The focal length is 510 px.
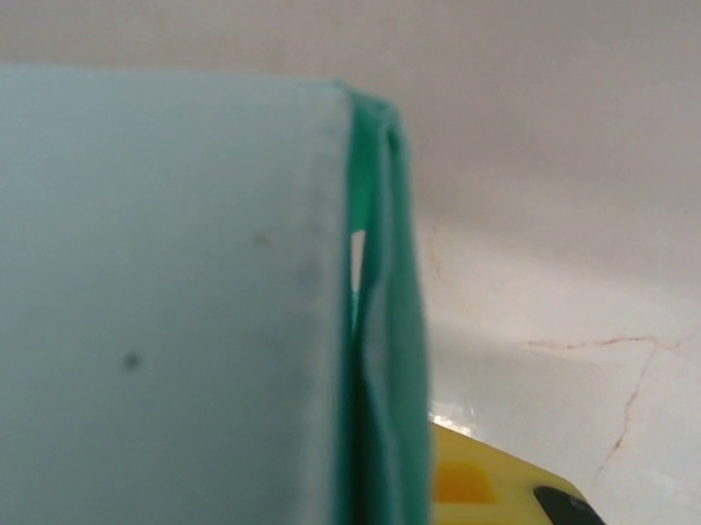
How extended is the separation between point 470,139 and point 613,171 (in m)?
0.04

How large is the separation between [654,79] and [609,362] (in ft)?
0.26

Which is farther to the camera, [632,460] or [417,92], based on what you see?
[632,460]

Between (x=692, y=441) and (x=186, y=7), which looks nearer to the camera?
(x=186, y=7)

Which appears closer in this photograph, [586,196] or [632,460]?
[586,196]

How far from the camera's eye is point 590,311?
0.15 meters

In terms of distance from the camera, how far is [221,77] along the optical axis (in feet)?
0.45

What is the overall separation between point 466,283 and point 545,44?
0.07 metres

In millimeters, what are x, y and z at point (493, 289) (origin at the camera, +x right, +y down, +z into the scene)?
(42, 8, 149)

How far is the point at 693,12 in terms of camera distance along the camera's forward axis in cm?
12.7

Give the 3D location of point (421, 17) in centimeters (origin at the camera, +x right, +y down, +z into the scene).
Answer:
(1.8, -6.4, 13.1)

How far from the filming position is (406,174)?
0.14 metres

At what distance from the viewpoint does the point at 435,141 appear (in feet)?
0.46

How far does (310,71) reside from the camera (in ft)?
0.45

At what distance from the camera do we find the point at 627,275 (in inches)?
5.74

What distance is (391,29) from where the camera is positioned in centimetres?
13.2

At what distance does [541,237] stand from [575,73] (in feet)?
0.15

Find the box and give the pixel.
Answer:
(383, 361)
